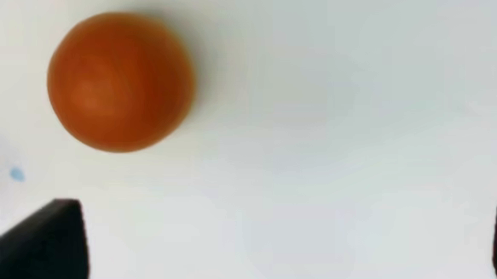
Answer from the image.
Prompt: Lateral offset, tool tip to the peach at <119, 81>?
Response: left: 2.8in

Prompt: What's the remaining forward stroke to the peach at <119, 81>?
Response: approx. 4.4in

